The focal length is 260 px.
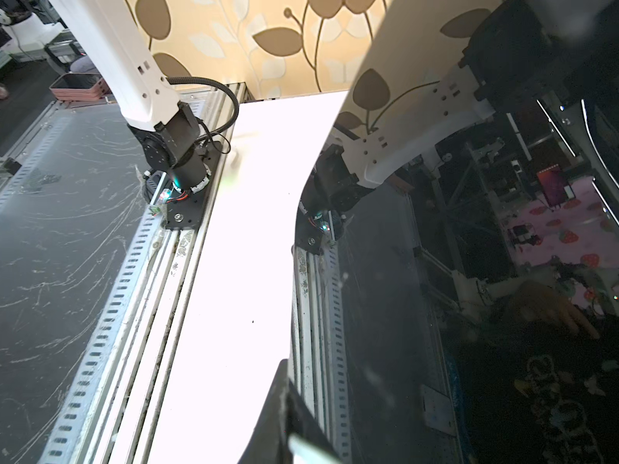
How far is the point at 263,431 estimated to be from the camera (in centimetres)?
6.4

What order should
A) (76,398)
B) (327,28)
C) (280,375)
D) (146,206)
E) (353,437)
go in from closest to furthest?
(280,375), (353,437), (76,398), (146,206), (327,28)

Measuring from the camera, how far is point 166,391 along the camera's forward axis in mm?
327

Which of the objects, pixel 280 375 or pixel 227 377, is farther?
pixel 227 377

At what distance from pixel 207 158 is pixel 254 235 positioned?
0.666 feet

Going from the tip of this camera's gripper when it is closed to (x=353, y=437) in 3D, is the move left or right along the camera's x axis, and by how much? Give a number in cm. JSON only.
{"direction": "right", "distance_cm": 3.4}

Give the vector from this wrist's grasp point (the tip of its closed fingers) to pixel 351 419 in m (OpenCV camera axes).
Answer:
(0.033, 0.085, 0.105)

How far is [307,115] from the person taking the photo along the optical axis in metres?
0.563

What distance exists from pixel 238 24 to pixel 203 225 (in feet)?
1.400

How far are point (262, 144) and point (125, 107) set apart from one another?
9.81 inches

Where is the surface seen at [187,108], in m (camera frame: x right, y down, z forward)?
(-0.178, -0.170, 0.374)

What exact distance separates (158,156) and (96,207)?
227mm

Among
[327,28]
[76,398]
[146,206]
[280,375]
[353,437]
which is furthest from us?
[327,28]

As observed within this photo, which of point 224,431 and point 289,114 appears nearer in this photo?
point 224,431

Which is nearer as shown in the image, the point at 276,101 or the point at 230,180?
the point at 230,180

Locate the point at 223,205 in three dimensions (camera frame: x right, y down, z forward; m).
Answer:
(-0.155, -0.045, 0.466)

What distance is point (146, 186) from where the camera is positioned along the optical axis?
50.4cm

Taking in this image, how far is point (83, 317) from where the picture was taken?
0.388 metres

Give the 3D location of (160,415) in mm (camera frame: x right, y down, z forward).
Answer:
(-179, 206, 315)

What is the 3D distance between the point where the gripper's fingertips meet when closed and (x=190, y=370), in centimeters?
30.7

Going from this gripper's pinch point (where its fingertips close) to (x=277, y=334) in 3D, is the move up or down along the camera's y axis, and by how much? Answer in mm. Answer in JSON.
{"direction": "down", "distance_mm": 77}

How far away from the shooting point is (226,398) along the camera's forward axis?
1.033ft

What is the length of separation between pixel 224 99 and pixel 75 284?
1.535 ft

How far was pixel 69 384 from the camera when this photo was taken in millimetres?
343

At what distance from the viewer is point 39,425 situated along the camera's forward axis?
32.5 centimetres

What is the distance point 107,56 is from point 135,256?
27.4 centimetres

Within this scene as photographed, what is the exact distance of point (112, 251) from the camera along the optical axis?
44.2 centimetres
